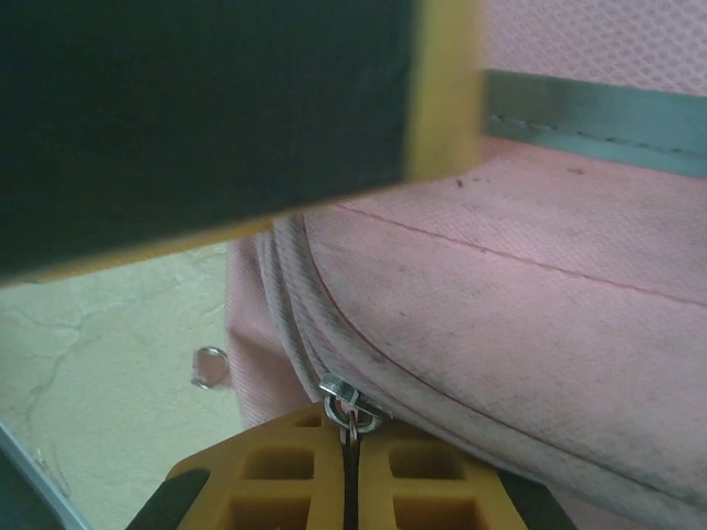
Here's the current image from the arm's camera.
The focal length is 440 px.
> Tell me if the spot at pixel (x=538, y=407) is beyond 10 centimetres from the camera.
nope
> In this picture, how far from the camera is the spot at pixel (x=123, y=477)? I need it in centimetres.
18.9
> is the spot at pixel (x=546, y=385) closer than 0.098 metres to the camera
yep
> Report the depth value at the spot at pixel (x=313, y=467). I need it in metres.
0.069
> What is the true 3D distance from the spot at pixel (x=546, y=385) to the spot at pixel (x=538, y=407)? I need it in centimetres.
0.4
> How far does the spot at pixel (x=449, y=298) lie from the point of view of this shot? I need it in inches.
3.1
